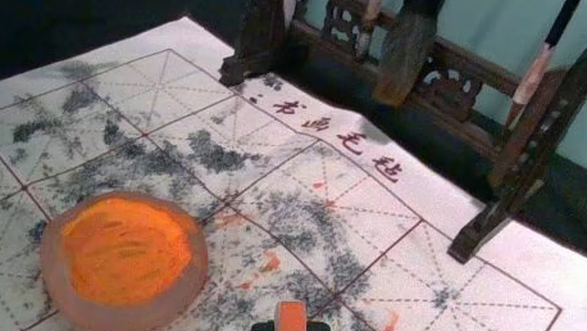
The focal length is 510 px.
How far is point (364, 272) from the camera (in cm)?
31.9
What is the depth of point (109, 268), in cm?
28.8
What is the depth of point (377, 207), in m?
0.358
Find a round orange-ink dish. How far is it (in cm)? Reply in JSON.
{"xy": [124, 262], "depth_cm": 29.2}
